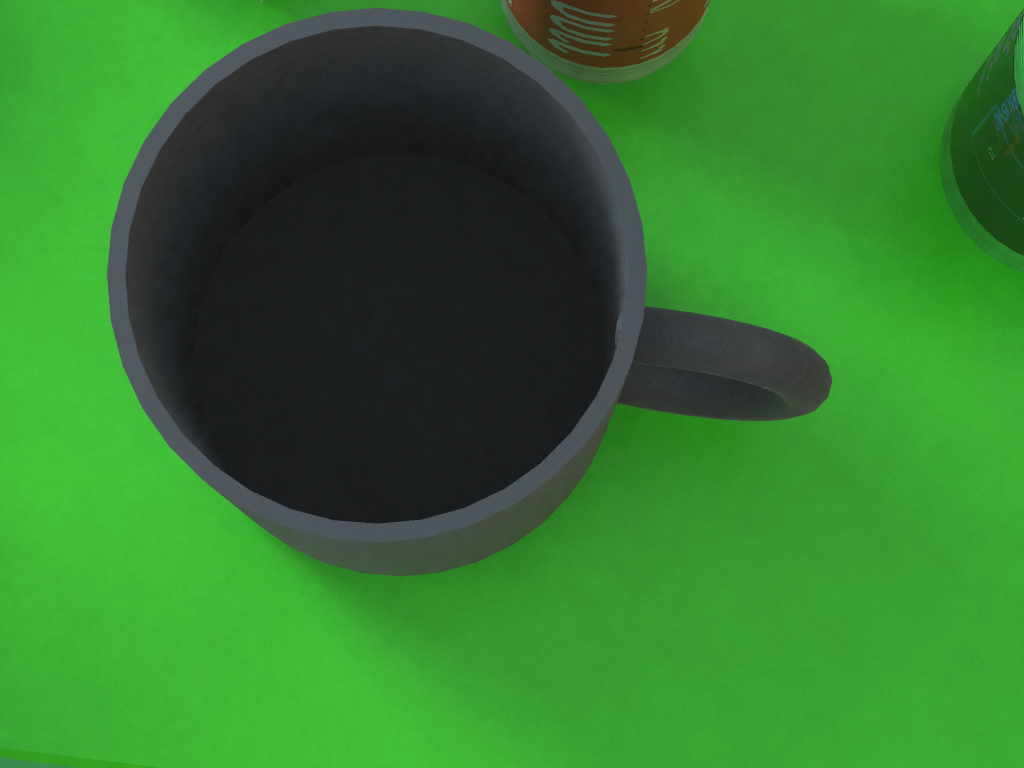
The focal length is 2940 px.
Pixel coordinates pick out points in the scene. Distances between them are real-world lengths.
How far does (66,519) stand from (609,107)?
13.8 centimetres

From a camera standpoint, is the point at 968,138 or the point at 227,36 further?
the point at 227,36

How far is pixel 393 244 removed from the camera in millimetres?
592

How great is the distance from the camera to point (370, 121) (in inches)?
22.07

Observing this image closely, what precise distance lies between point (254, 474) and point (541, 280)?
0.069 m

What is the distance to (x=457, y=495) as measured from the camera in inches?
23.08

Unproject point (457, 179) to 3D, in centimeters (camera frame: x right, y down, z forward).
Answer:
(-1.1, -4.1, 59.4)

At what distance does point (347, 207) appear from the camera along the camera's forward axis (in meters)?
0.593

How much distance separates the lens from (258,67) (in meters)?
0.491

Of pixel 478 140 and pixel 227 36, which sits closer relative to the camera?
pixel 478 140

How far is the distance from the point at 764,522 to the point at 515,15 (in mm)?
113

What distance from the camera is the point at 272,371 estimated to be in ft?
1.932

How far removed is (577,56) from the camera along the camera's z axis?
1.900ft

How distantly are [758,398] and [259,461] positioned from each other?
0.346 ft

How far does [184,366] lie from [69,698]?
0.240 ft

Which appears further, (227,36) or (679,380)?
(227,36)

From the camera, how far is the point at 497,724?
585 mm

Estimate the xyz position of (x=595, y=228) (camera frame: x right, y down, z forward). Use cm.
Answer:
(1.5, -2.8, 53.7)

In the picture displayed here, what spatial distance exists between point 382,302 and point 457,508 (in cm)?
4.4

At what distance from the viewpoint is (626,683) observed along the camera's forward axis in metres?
0.586

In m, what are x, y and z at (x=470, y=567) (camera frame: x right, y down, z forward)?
(-0.008, 0.037, 0.589)
